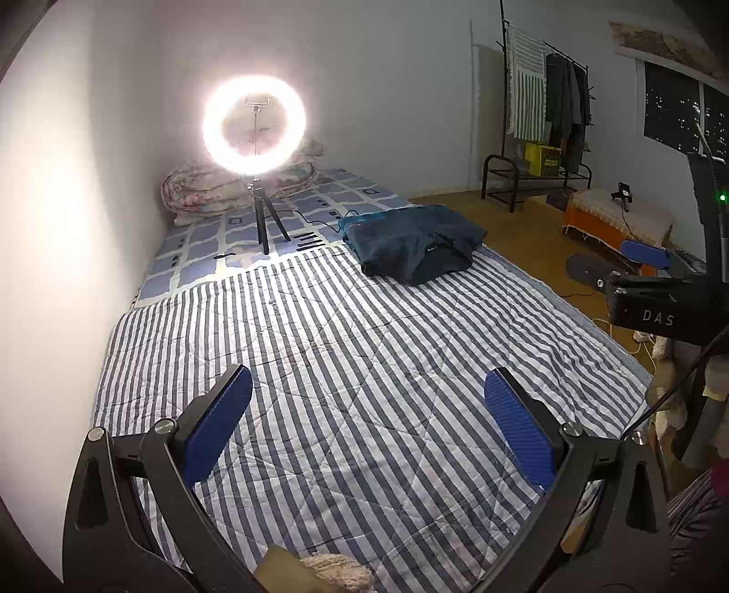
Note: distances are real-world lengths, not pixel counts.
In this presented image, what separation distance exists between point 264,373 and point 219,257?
0.517m

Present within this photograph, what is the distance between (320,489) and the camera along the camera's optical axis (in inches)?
9.94

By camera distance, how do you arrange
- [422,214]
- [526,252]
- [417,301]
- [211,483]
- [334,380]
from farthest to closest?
1. [526,252]
2. [422,214]
3. [417,301]
4. [334,380]
5. [211,483]

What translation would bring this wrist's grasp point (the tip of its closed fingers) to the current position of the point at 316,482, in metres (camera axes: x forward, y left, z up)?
(0.129, 0.054, -0.181)

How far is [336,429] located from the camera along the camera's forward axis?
0.317 meters

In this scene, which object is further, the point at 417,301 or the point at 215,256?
the point at 215,256

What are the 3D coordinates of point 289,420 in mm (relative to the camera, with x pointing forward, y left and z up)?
(327, 98, -168)

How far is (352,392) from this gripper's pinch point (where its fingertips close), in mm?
254

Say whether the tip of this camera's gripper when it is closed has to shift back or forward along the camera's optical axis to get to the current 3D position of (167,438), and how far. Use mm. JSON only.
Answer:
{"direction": "back", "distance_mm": 74}

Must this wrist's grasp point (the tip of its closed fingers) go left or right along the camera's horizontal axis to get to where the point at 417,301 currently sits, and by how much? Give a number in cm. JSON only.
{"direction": "right", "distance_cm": 9.8}

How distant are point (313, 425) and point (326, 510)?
0.372 ft

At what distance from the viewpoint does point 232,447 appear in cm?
29.0

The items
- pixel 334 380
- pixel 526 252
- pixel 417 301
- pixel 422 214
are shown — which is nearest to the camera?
pixel 334 380

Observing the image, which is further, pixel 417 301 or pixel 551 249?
pixel 551 249

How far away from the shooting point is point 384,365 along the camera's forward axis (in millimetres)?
393

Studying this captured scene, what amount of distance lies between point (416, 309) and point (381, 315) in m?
0.065

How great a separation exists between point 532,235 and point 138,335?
6.478 feet

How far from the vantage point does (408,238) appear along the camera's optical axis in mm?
601

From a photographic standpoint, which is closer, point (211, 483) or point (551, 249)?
point (211, 483)

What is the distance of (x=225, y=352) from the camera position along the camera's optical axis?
0.436m

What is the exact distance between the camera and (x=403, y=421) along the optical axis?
0.320 metres

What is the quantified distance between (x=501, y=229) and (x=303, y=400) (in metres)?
1.678

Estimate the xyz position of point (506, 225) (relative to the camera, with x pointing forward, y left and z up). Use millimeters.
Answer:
(1687, -950, 433)

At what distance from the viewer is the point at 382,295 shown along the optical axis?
0.546 meters

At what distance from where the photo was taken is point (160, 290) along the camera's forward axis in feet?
2.141

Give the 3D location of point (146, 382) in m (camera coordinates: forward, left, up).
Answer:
(0.362, 0.381, -0.162)

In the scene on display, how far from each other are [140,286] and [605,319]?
1.758 metres
